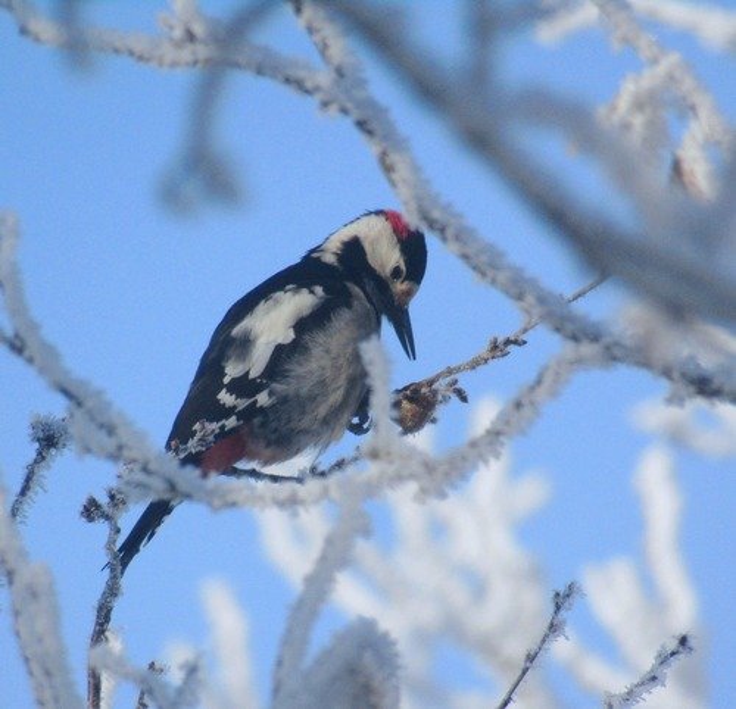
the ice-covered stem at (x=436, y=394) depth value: 75.9 centimeters
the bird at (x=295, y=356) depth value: 92.5 centimeters
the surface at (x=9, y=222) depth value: 53.7 centimeters
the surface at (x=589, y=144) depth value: 42.5 centimeters
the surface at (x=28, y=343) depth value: 51.9 centimeters
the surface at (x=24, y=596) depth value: 54.4 centimeters
